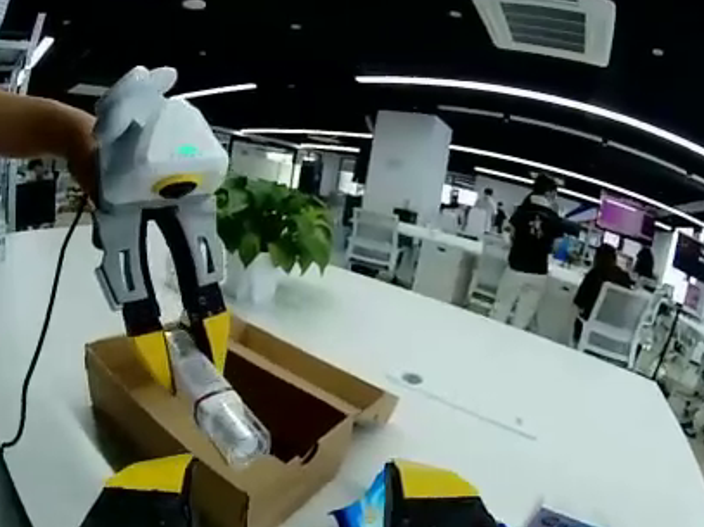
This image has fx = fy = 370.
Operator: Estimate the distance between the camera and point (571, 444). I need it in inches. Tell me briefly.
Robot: Approximately 19.1 in.
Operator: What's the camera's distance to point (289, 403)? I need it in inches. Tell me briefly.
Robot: Roughly 15.0 in.
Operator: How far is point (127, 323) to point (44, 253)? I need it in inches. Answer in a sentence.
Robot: It's about 43.2 in.
